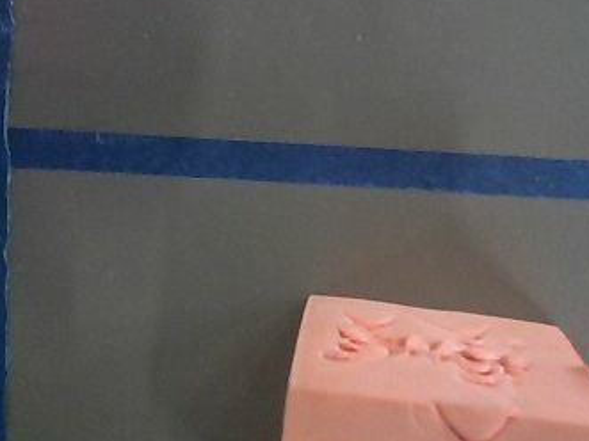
The range from the camera to pixel column 41, row 393 is 214 mm.
Pixel column 203, row 260 and pixel column 41, row 393 sit about 52 mm from each other.
From the lens, pixel column 54, row 292 is about 210 mm away.
The camera sees pixel column 314, row 367 at a depth of 158 mm.
Straight-line distance, pixel column 520, row 249 to pixel column 95, row 221: 103 mm.
The z-distance from the camera to pixel column 95, row 221 is 206 mm.
